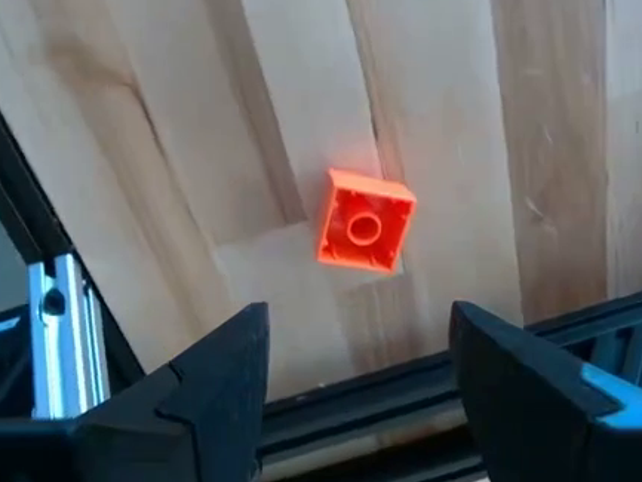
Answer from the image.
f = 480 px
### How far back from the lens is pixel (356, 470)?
10.0 inches

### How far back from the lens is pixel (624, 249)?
9.0 inches

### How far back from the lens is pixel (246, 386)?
3.2 inches

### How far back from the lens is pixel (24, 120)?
6.8 inches

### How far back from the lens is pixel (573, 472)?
2.5 inches

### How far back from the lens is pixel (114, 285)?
8.0 inches

